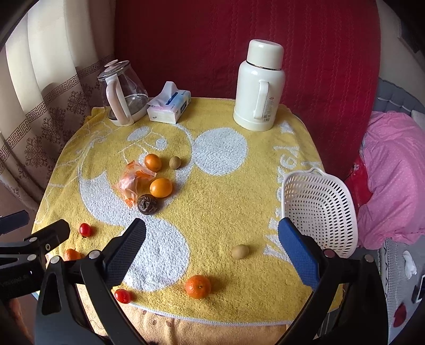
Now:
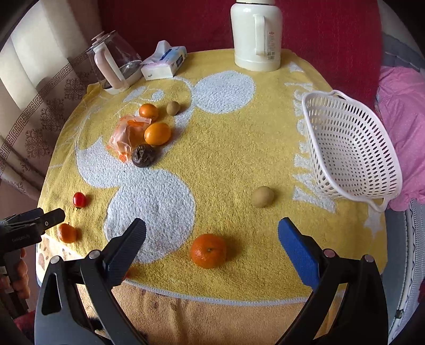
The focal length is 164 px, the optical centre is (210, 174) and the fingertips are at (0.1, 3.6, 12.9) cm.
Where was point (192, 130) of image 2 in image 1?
[190, 188]
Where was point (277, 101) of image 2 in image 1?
[264, 167]
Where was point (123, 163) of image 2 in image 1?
[128, 206]
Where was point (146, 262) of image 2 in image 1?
[148, 291]
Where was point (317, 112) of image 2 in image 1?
[295, 185]
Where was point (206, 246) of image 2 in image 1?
[197, 283]
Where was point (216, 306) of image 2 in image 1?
[201, 324]
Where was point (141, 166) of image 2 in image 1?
[146, 214]
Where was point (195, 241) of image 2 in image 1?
[189, 279]
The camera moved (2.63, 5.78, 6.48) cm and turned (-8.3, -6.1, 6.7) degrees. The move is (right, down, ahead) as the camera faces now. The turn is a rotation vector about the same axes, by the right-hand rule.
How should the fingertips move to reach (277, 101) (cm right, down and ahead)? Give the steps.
In image 1: (264, 167)
Lens distortion: too large to triangulate
Depth ≈ 27.6 cm
Right of the camera ≈ 13.0 cm
Down from the camera ≈ -14.1 cm
Offset = (right, down, depth) - fingertips = (13.0, -14.1, 27.6) - (0.1, 3.6, 12.9) = (12.9, -17.7, 14.7) cm
Between the fingers? no
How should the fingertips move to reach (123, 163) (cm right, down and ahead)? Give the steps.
In image 1: (128, 206)
Lens distortion: noticeable, but triangulation still works here
Corrected for the turn = (128, 206) rotated by (8.3, 6.1, -6.7) degrees = (153, 189)
Shift in x = 153 - 123 = 30 px
Pixels from centre = 153 - 210 = -57 px
Depth = (focal length × move right - pixels from centre × move ahead) / shift = (164 × 2.63 - (-57) × 6.48) / 30 = (431.32 - (-369.36)) / 30 = 800.68 / 30 = 26.7 cm
Right of the camera ≈ -15.8 cm
Down from the camera ≈ -1.9 cm
Offset = (right, down, depth) - fingertips = (-15.8, -1.9, 26.7) - (0.1, 3.6, 12.9) = (-15.9, -5.5, 13.8) cm
Between the fingers? no
